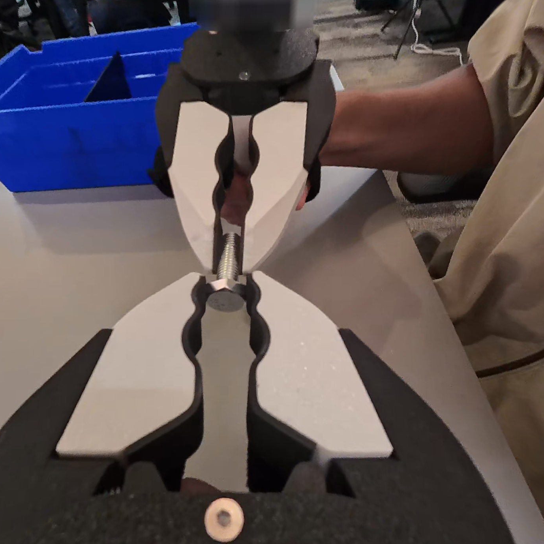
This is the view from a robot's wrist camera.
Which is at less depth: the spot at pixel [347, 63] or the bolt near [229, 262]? The bolt near [229, 262].
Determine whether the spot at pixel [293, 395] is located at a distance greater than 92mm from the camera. No.
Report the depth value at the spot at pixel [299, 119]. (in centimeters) 16.6cm.
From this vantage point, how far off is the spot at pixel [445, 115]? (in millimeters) 328mm.
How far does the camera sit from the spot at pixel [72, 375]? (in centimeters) 7.0cm.
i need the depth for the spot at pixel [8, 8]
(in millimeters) 2580mm.
